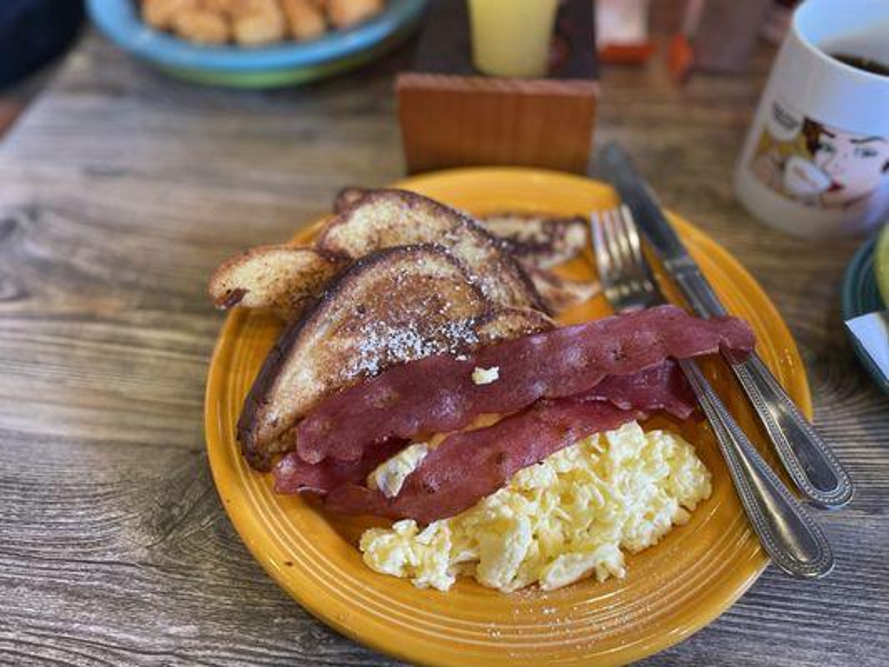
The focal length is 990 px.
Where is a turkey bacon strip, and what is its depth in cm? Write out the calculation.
Location: (516, 379)
Endpoints: (299, 432), (743, 322)
Size in pixels = sqrt((743 - 299)^2 + (432 - 322)^2) = 457 px
Real size: about 18.5 cm
Distance = focal length * real size / size in pixels = 990 * 18.5 / 457 = 40.1 cm
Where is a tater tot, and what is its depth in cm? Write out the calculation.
Location: (202, 27)
Endpoints: (174, 22), (231, 34)
Size in pixels = sqrt((231 - 174)^2 + (34 - 22)^2) = 58 px
Real size: about 3.5 cm
Distance = focal length * real size / size in pixels = 990 * 3.5 / 58 = 59.7 cm
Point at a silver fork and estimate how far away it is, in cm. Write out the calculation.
Location: (734, 444)
Endpoints: (594, 214), (814, 577)
Size in pixels = sqrt((814 - 594)^2 + (577 - 214)^2) = 424 px
Real size: about 16.6 cm
Distance = focal length * real size / size in pixels = 990 * 16.6 / 424 = 38.8 cm
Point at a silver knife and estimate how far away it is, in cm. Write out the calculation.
Location: (751, 371)
Endpoints: (604, 150), (838, 507)
Size in pixels = sqrt((838 - 604)^2 + (507 - 150)^2) = 427 px
Real size: about 17.5 cm
Distance = focal length * real size / size in pixels = 990 * 17.5 / 427 = 40.6 cm
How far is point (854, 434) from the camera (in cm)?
43.4
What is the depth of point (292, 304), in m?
0.436
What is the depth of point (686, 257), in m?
0.464
